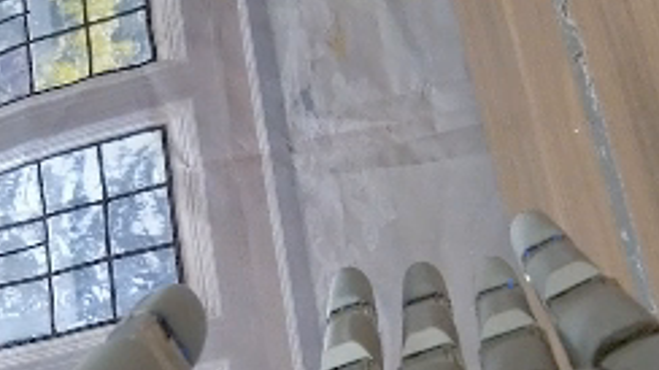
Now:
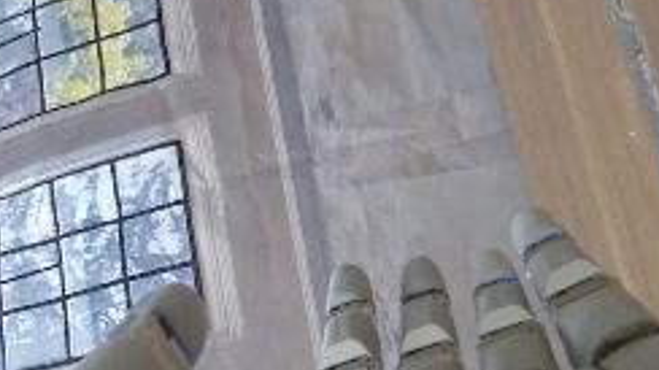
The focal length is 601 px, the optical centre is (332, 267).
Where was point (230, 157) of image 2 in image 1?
[213, 143]
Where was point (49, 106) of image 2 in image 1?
[39, 88]
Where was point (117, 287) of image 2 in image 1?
[101, 265]
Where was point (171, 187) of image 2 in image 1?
[155, 170]
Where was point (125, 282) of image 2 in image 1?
[109, 260]
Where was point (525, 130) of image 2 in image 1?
[493, 125]
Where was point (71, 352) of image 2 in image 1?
[56, 327]
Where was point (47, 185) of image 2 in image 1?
[35, 164]
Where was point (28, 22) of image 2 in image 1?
[18, 5]
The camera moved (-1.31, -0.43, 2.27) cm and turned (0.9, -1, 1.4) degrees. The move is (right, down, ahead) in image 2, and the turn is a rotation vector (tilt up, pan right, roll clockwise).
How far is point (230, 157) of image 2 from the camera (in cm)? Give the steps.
Match in image 1: (213, 143)
Lens distortion: small, but non-square pixels can throw off triangulation
Estimated depth ≈ 54.8 cm
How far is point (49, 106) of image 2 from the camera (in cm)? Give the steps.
Match in image 1: (39, 88)
Lens distortion: small, but non-square pixels can throw off triangulation
Estimated depth ≈ 59.3 cm
